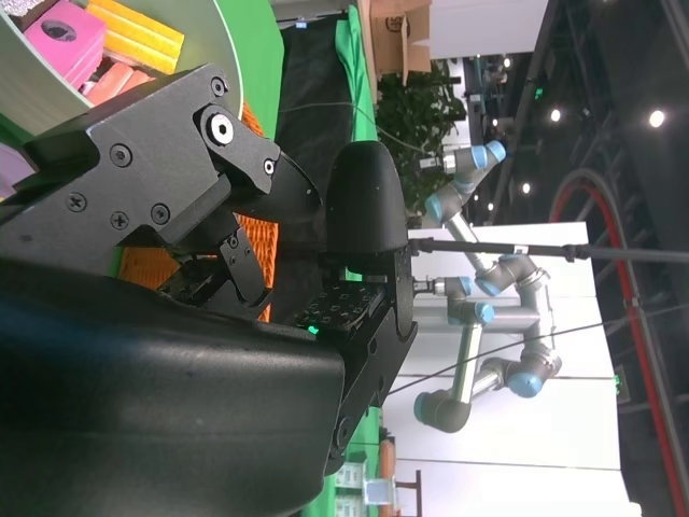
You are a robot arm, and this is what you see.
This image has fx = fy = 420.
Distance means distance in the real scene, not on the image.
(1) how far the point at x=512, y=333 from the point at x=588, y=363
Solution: 39 centimetres.
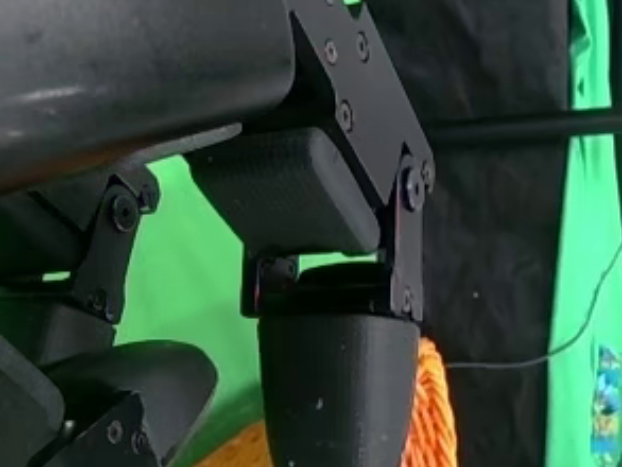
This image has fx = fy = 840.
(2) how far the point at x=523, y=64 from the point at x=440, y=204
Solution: 15 centimetres.
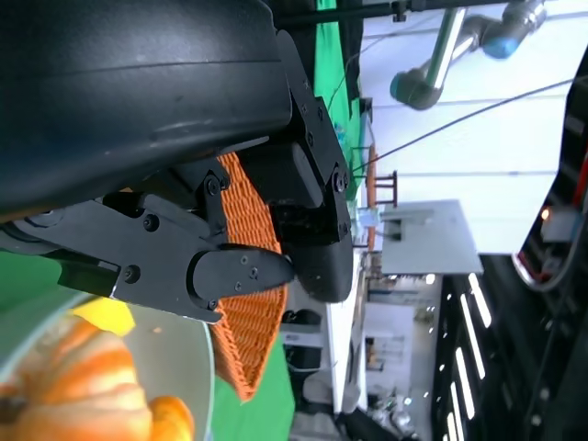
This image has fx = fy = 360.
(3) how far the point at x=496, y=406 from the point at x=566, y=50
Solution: 546 centimetres.
